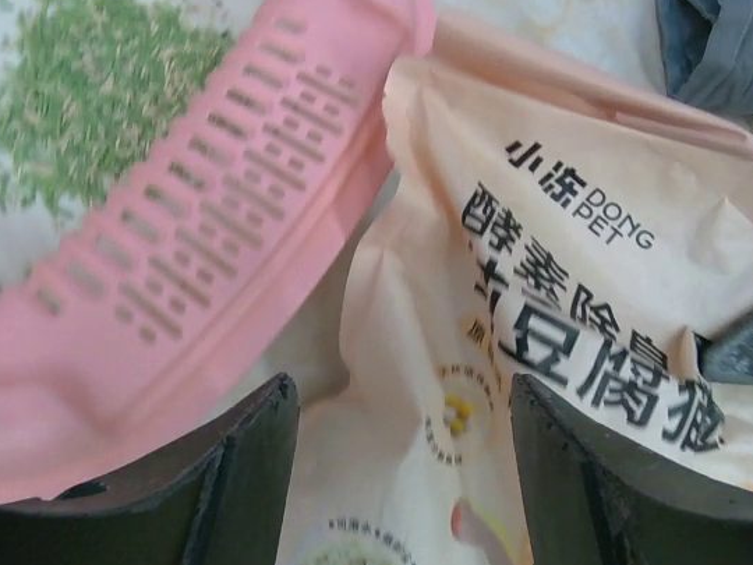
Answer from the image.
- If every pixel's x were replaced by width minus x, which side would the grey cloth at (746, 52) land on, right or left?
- left
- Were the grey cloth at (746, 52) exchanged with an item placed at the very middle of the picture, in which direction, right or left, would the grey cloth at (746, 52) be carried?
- left
